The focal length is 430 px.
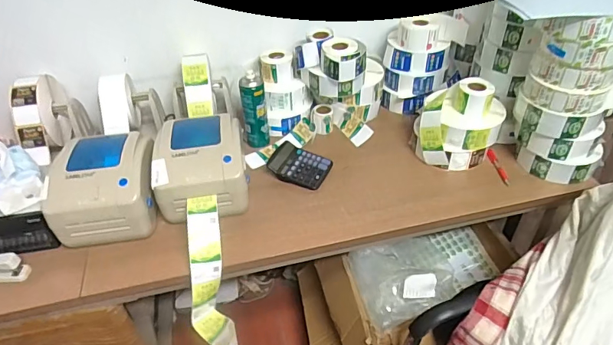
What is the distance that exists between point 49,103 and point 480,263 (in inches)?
52.02

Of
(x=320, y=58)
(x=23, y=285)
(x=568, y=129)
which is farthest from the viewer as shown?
(x=320, y=58)

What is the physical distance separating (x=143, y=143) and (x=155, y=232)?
0.681ft

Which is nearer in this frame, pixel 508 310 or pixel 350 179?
pixel 508 310

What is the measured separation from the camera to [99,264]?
937 mm

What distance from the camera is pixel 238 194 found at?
972mm

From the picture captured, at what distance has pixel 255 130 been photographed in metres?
1.208

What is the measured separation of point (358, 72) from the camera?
1.155 m

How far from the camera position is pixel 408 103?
1331 mm

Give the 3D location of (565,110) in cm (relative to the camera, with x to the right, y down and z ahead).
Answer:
(58.2, -13.9, 97.6)

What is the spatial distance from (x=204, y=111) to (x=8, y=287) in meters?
0.589

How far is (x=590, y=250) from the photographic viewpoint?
89.6 cm

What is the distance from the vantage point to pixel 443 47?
1.266 m

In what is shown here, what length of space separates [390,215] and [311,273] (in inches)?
26.08

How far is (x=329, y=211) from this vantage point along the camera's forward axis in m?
1.023

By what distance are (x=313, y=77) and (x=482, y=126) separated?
1.512 feet

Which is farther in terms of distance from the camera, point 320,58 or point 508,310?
point 320,58

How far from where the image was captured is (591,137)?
102.6 centimetres

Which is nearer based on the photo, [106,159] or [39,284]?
[39,284]

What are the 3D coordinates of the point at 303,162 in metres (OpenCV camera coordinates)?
(-0.007, -0.027, 1.134)

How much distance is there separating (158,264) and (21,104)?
54.5cm

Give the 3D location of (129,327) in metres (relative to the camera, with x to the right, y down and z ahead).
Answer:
(-0.414, 0.364, 1.017)

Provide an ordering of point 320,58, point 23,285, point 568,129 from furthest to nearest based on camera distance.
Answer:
1. point 320,58
2. point 568,129
3. point 23,285
